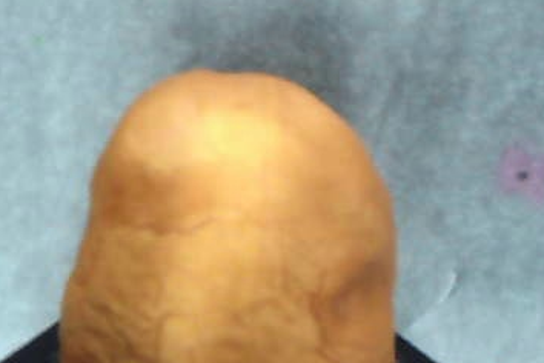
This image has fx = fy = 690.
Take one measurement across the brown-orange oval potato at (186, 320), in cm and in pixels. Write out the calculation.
Physical size ~ 4.8 cm
Endpoints: (62, 319), (392, 323)
Apparent size = sqrt((392 - 62)**2 + (323 - 319)**2) = 330 px
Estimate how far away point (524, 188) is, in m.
0.143
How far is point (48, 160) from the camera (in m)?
0.155
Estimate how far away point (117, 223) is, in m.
0.097
